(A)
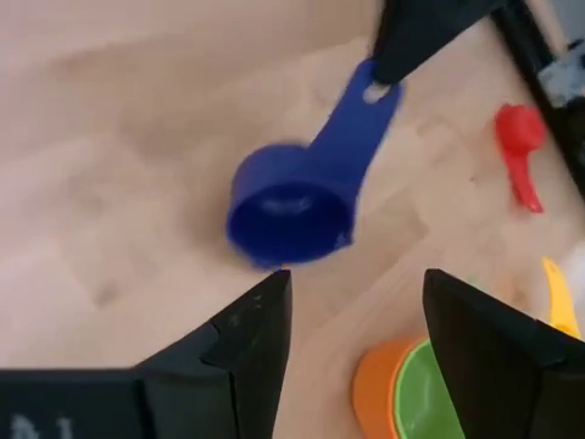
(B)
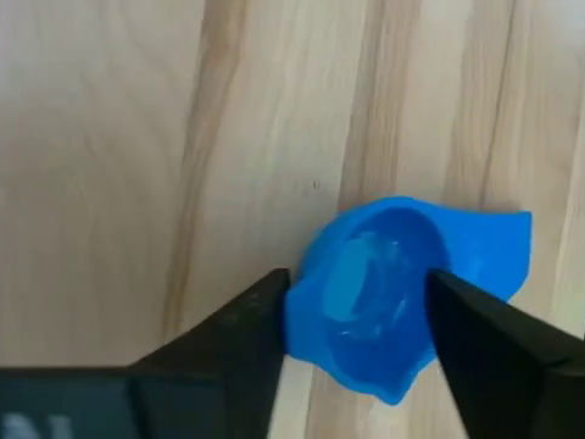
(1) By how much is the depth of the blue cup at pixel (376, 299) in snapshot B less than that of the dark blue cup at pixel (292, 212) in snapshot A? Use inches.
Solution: 5.6 in
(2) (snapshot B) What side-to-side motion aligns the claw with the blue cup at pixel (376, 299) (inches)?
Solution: right by 0.2 in
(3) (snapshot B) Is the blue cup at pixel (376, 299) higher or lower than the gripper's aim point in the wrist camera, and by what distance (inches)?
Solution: down by 0.2 in
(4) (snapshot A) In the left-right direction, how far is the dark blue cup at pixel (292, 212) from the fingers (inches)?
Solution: left by 1.2 in
